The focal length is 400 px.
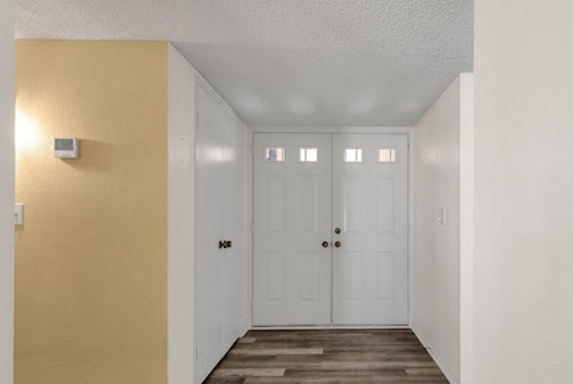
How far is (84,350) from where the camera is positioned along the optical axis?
8.24 ft

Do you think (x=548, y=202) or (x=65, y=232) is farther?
(x=65, y=232)

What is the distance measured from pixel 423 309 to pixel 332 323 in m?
1.13

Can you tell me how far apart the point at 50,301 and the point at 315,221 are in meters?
2.72

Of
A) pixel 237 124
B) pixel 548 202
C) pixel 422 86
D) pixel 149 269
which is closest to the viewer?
pixel 548 202

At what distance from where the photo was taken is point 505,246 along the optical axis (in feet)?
4.64

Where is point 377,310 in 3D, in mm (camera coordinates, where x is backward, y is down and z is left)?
(-4458, 1392, -1074)

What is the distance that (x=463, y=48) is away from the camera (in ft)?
7.74

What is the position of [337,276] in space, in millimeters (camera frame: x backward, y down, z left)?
(-4543, 992, -616)

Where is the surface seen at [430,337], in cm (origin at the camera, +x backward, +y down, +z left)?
(-356, 139, -138)

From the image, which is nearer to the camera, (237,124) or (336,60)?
(336,60)

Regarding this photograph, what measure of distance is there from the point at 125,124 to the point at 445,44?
6.49 ft

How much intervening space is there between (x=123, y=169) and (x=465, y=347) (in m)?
2.61

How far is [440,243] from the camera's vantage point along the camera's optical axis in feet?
10.8

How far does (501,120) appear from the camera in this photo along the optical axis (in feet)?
4.83

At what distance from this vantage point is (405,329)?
14.2 feet

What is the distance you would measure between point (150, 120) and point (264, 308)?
2782 millimetres

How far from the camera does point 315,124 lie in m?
4.57

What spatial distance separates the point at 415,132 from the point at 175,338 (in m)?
3.27

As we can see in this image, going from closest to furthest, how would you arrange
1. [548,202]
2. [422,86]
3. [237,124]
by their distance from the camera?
[548,202]
[422,86]
[237,124]

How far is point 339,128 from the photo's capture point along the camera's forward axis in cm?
463

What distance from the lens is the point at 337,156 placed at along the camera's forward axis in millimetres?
4609

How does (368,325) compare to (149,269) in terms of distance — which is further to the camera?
(368,325)
